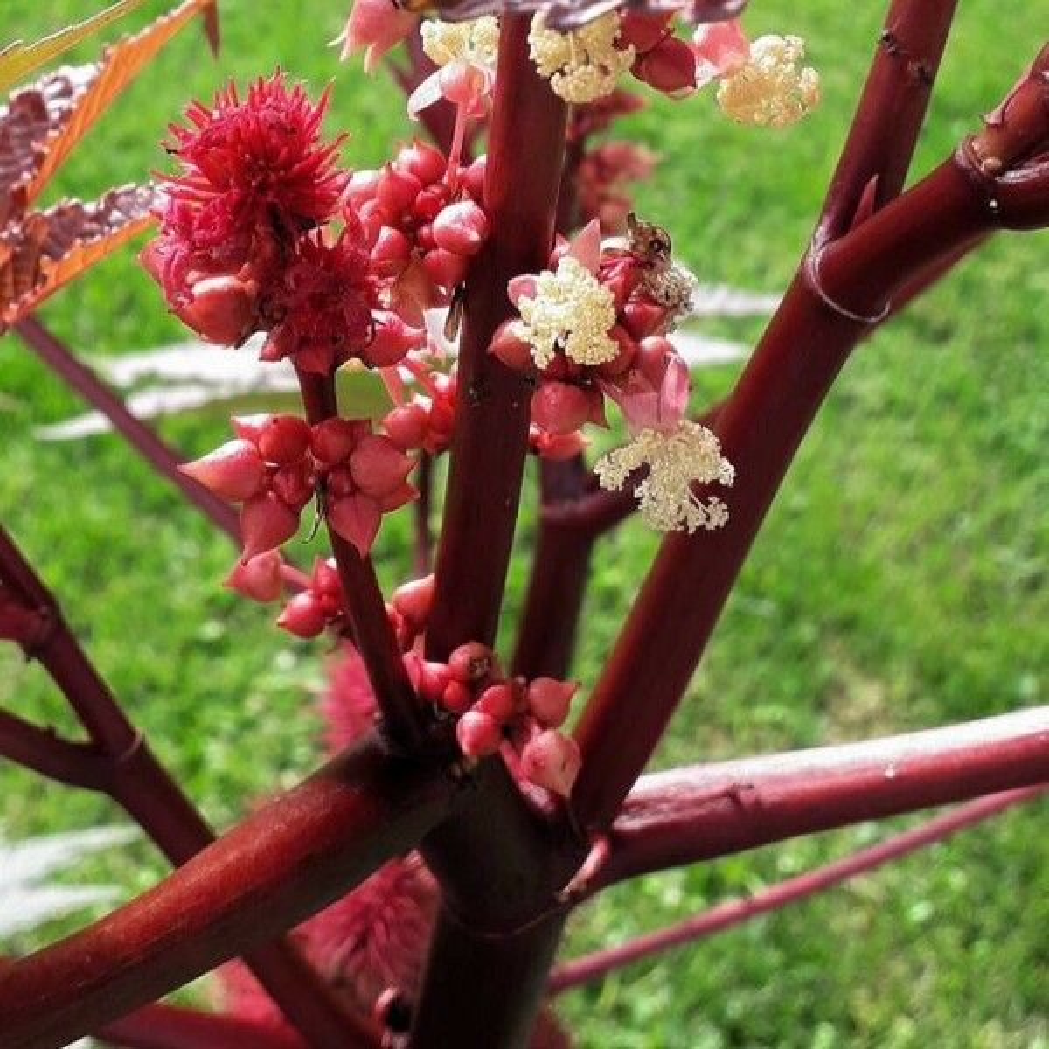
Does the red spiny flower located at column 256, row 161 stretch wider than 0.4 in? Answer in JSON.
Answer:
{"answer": true}
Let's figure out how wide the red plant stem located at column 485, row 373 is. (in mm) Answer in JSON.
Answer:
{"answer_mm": 10}
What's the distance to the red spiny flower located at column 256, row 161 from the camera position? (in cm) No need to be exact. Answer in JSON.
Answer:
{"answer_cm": 31}
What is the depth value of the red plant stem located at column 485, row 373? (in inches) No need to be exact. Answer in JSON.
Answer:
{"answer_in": 13}
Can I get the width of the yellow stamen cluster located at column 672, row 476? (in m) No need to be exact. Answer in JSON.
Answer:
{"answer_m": 0.02}
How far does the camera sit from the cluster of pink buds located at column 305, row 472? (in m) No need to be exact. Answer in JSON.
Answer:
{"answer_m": 0.33}
